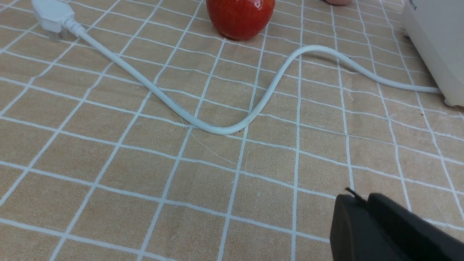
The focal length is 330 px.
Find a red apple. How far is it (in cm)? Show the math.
Location: (239, 16)
Edges: (210, 20), (269, 20)
Apparent span = 269 - 210 = 59 px
Physical span ≈ 6.6 cm
Distance = focal length · physical span / apparent span = 330 · 6.6 / 59 = 36.9 cm
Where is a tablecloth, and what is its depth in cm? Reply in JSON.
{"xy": [145, 174], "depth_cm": 22.7}
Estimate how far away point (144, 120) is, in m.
0.261
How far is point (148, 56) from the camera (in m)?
0.322
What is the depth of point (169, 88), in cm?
29.7
